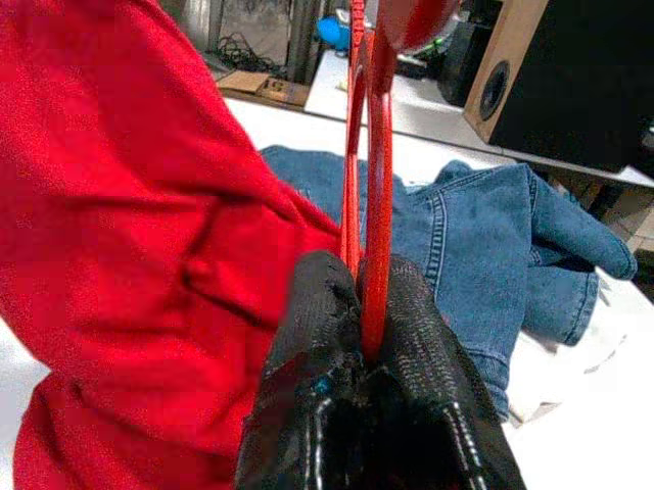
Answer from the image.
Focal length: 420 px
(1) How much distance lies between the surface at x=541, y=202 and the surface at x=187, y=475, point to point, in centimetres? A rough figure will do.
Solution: A string stretched from the surface at x=541, y=202 to the surface at x=187, y=475 would measure 34 cm.
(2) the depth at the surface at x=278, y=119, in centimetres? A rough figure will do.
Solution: The camera sees the surface at x=278, y=119 at a depth of 67 cm.
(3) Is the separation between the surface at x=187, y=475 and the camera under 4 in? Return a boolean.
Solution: False
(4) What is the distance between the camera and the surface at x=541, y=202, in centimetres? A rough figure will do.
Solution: From the viewpoint of this photo, the surface at x=541, y=202 is 37 cm away.
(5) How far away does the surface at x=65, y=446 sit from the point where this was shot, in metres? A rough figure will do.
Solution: Measured from the camera, the surface at x=65, y=446 is 0.18 m away.
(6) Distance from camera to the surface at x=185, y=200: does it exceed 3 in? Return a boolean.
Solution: True
